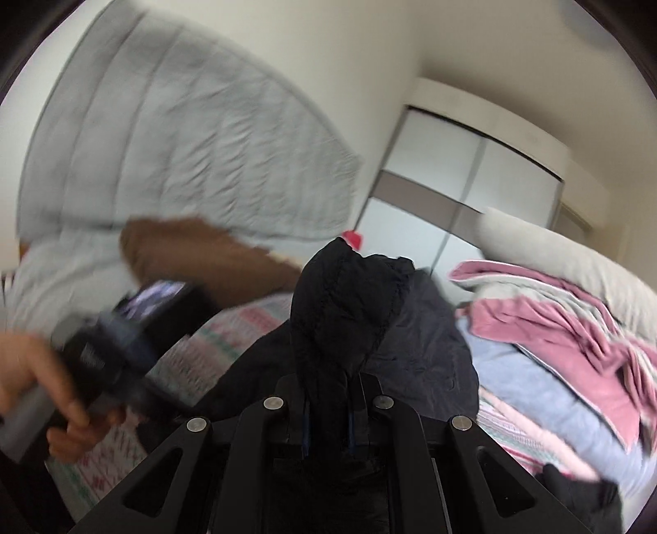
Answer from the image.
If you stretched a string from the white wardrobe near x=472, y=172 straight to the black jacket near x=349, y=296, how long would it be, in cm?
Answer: ~219.9 cm
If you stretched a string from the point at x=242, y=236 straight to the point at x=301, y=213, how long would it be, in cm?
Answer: ~37.9 cm
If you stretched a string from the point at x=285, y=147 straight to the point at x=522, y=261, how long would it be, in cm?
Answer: ~90.1 cm
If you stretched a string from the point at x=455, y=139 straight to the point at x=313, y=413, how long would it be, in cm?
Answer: ~236.4 cm
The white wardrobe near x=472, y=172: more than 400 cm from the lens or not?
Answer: no
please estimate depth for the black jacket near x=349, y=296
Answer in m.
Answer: ~0.100 m
